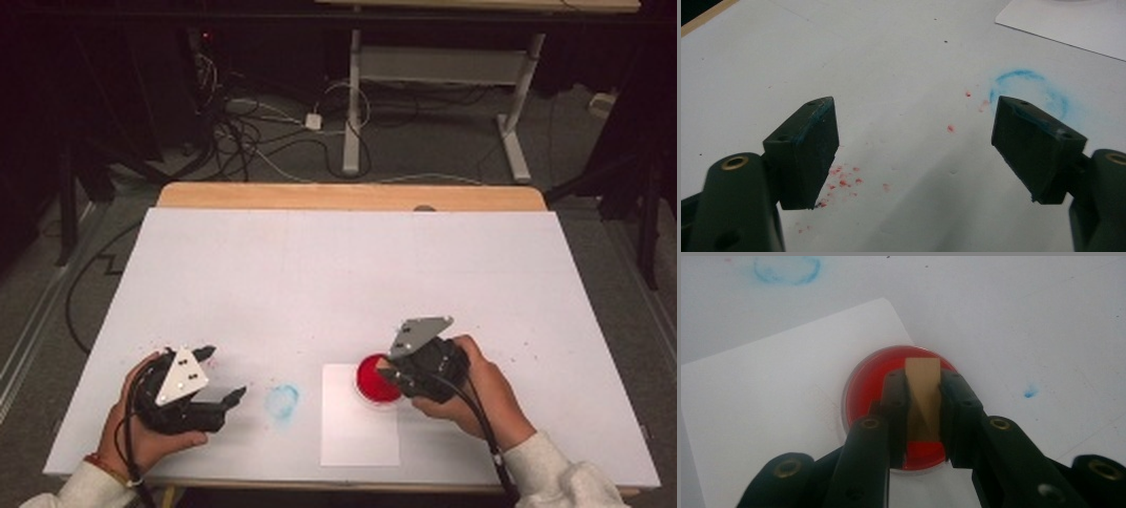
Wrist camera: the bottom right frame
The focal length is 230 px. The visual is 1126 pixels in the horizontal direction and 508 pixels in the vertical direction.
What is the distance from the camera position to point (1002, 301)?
0.632ft

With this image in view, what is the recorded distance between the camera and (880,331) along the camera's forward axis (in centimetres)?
16.6

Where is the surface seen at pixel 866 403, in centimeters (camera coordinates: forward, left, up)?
(13.5, 2.2, -1.3)

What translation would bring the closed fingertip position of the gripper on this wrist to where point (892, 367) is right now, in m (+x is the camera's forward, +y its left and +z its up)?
(0.033, 0.016, 0.015)

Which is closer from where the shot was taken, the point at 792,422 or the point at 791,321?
the point at 792,422

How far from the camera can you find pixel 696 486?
119mm

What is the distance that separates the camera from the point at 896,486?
132 millimetres

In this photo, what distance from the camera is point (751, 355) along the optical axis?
0.481ft

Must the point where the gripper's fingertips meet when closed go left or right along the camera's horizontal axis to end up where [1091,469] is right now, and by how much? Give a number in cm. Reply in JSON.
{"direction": "right", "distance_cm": 4.0}

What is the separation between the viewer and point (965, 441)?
0.079 meters

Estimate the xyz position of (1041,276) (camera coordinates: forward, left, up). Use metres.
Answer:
(0.210, -0.128, 0.098)

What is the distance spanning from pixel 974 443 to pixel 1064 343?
0.163 metres

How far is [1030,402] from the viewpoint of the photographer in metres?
0.164

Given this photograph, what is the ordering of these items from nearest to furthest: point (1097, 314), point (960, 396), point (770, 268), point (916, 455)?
point (960, 396) → point (916, 455) → point (770, 268) → point (1097, 314)

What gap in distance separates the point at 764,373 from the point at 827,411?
1.85 inches

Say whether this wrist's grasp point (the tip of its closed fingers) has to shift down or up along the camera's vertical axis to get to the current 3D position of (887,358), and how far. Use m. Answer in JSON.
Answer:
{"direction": "up", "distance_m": 0.021}

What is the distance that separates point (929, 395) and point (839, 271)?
5.50 inches

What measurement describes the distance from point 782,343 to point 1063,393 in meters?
0.205

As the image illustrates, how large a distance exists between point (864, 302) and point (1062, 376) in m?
0.163

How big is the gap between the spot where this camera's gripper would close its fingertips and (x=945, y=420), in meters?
0.028

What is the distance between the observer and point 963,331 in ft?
0.580

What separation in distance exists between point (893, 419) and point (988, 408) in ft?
0.333

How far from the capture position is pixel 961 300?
0.612 ft

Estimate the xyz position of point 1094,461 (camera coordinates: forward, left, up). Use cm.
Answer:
(6.0, -5.1, -2.1)

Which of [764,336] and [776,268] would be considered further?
[776,268]

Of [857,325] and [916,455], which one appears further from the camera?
[857,325]

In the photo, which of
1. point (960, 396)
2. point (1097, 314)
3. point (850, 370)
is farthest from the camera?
point (1097, 314)
